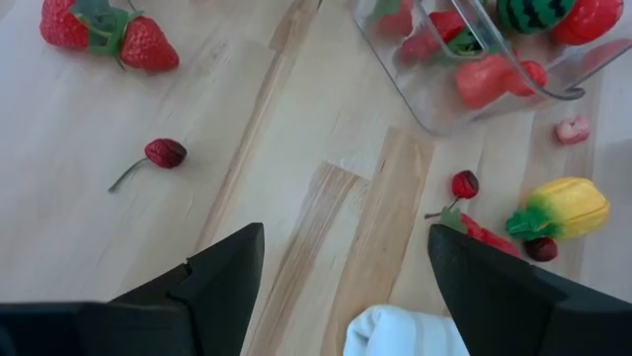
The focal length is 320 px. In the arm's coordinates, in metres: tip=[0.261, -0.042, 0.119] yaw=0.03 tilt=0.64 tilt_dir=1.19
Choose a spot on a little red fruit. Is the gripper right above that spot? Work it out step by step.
Little red fruit: pixel (540, 247)
Spot straight below the gripper: (284, 247)
Offset right in the image ≈ 0.206 m
Offset up in the image ≈ 0.000 m
Image right, in the arm's axes = (cos(yaw), sin(yaw)) = (cos(0.03), sin(0.03)) = (1.000, 0.030)
Image up, in the arm's axes = (-sin(yaw), cos(yaw)) = (-0.030, 1.000)
Move = offset right × image right + offset up × image up = 0.206 × (1.000, 0.030) + 0.000 × (-0.030, 1.000) = (0.206, 0.006) m
Target = tip + move = (0.261, -0.042) + (0.206, 0.006) = (0.467, -0.036) m
Distance to move = √(0.206² + 0.006²) = 0.206 m
Lined up (within 0.02 m)? 0.206 ≥ 0.02, so no
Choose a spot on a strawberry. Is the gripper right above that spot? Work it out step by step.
Strawberry: pixel (148, 52)
Spot straight below the gripper: (284, 247)
Offset right in the image ≈ -0.094 m
Offset up in the image ≈ 0.117 m
Image right, in the arm's axes = (cos(yaw), sin(yaw)) = (cos(0.03), sin(0.03)) = (1.000, 0.030)
Image up, in the arm's axes = (-sin(yaw), cos(yaw)) = (-0.030, 1.000)
Move = offset right × image right + offset up × image up = -0.094 × (1.000, 0.030) + 0.117 × (-0.030, 1.000) = (-0.098, 0.114) m
Target = tip + move = (0.261, -0.042) + (-0.098, 0.114) = (0.163, 0.072) m
Distance to move = √((-0.098)² + 0.114²) = 0.150 m
Lined up (within 0.02 m)? 0.150 ≥ 0.02, so no
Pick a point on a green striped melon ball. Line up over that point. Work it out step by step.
Green striped melon ball: pixel (531, 16)
Spot straight below the gripper: (284, 247)
Offset right in the image ≈ 0.207 m
Offset up in the image ≈ 0.199 m
Image right, in the arm's axes = (cos(yaw), sin(yaw)) = (cos(0.03), sin(0.03)) = (1.000, 0.030)
Image up, in the arm's axes = (-sin(yaw), cos(yaw)) = (-0.030, 1.000)
Move = offset right × image right + offset up × image up = 0.207 × (1.000, 0.030) + 0.199 × (-0.030, 1.000) = (0.201, 0.205) m
Target = tip + move = (0.261, -0.042) + (0.201, 0.205) = (0.462, 0.163) m
Distance to move = √(0.201² + 0.205²) = 0.287 m
Lined up before moving (within 0.02 m)? 0.287 ≥ 0.02, so no
